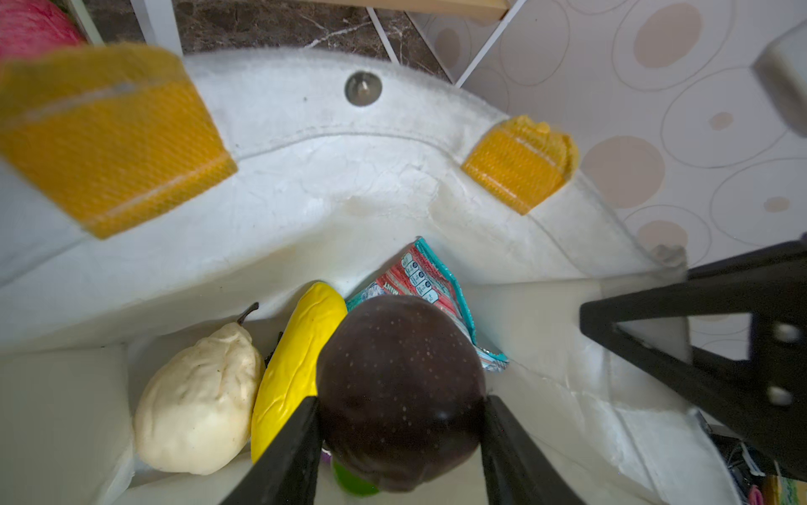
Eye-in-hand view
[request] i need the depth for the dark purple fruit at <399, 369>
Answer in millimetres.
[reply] roughly 80 millimetres
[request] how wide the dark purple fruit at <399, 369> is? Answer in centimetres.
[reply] roughly 5.1 centimetres
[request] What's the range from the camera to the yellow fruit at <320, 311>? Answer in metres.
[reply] roughly 0.207 metres
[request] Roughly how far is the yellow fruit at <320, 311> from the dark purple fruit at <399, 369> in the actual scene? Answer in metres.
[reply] roughly 0.140 metres
